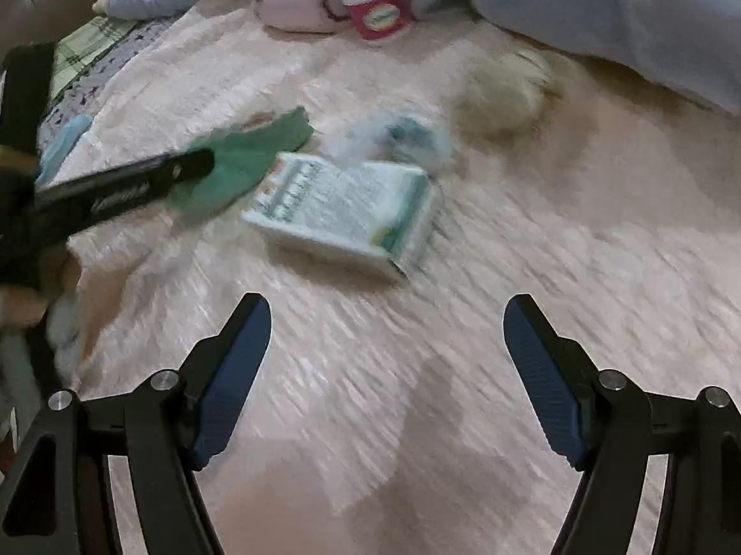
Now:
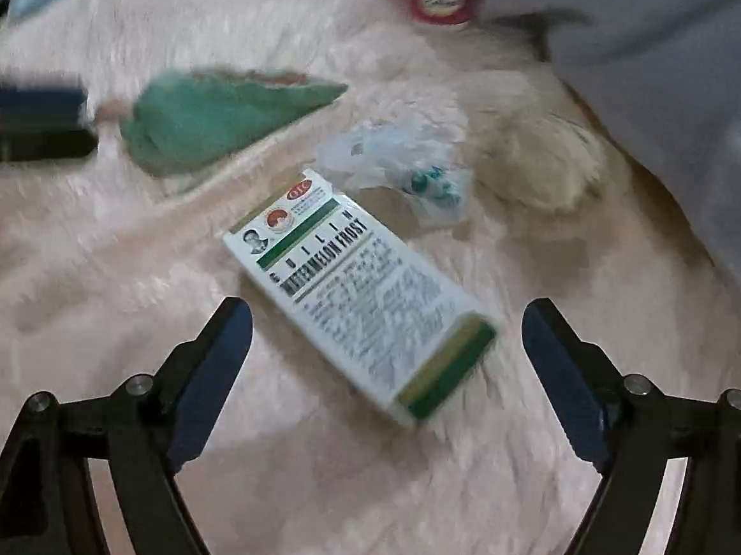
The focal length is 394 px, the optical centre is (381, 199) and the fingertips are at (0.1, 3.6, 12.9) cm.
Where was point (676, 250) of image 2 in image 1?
[653, 106]
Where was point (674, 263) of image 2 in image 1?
[657, 118]
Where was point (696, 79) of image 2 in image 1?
out of view
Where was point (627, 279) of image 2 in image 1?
[620, 150]
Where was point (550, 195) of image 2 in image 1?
[517, 112]
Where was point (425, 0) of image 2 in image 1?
[366, 21]
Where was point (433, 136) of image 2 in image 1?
[410, 113]
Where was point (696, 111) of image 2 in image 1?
out of view
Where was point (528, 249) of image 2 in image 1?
[532, 166]
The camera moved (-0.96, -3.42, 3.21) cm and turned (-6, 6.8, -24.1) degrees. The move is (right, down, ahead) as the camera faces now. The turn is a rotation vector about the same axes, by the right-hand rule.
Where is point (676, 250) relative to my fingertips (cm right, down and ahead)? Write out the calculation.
In image 1: (653, 106)
Lens distortion: large, but it has little effect on this depth
With the camera's turn undone = (653, 106) rotated by (6, -6.8, 24.1) degrees = (614, 175)
Parallax in y = 175 - 250 = -75 px
Pixels from centre = 175 - 199 = -24 px
Depth = (focal length * move down - pixels from centre * move ahead) / parallax = (394 * (-3.42) - (-24) * 3.21) / (-75) = (-1347.48 - (-77.04)) / (-75) = -1270.44 / (-75) = 16.9 cm
Right of the camera: about 16.1 cm
Down from the camera: about 2.8 cm
Offset = (right, down, depth) - fingertips = (16.1, 2.8, 16.9) - (0.1, 3.6, 12.9) = (16.0, -0.8, 4.0) cm
Is that point where the fingertips would close? no
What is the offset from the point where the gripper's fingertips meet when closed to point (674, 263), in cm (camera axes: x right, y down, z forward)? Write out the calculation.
In image 1: (657, 118)
Lens distortion: too large to triangulate
Estimated depth: about 15.8 cm
Right of the camera: about 15.0 cm
Down from the camera: about 3.3 cm
Offset = (right, down, depth) - fingertips = (15.0, 3.3, 15.8) - (0.1, 3.6, 12.9) = (14.9, -0.3, 2.9) cm
Is that point where the fingertips would close? no
